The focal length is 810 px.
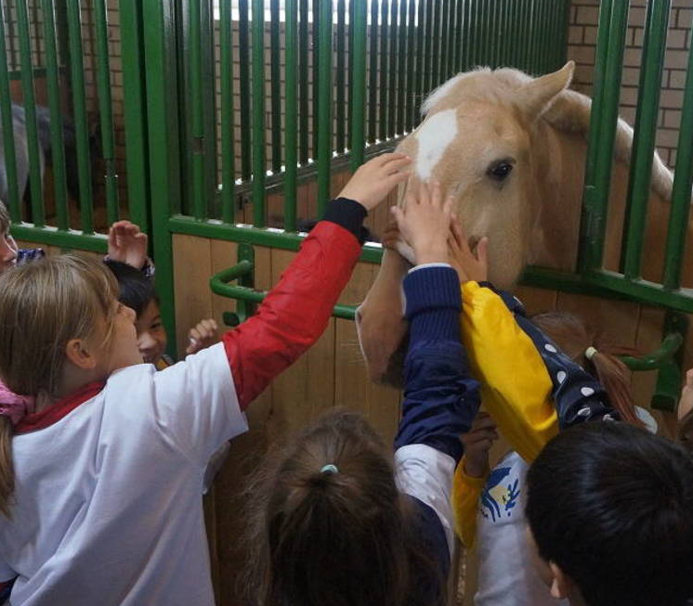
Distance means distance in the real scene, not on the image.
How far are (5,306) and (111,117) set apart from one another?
36.8 inches

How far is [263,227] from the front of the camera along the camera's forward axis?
1674 millimetres

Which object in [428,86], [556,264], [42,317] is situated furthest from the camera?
[428,86]

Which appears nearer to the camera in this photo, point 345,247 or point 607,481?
point 607,481

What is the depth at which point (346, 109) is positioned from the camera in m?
2.77

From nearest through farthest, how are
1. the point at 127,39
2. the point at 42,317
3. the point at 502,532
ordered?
the point at 42,317 → the point at 502,532 → the point at 127,39

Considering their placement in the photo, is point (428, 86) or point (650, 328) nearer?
point (650, 328)

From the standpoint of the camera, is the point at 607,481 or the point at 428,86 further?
the point at 428,86

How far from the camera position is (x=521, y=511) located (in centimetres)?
116

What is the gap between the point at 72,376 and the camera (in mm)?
1037

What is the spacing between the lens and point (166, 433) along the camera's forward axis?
3.32 ft

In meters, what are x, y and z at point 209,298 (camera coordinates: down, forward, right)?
(-0.01, 1.82, -0.31)

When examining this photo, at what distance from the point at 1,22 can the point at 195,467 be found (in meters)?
1.35

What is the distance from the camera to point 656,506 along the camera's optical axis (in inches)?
30.1

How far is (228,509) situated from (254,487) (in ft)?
3.58

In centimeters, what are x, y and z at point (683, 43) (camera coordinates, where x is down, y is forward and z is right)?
(-134, 417, 174)

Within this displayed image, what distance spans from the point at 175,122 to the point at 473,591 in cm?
118

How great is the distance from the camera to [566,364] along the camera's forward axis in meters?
1.02

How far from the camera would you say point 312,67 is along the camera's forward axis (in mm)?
2484

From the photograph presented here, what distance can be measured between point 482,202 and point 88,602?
793 millimetres

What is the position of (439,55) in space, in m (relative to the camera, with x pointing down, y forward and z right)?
(-0.84, 2.73, 0.32)

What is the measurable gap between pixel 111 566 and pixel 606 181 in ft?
3.11

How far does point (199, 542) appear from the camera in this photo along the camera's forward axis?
112 centimetres
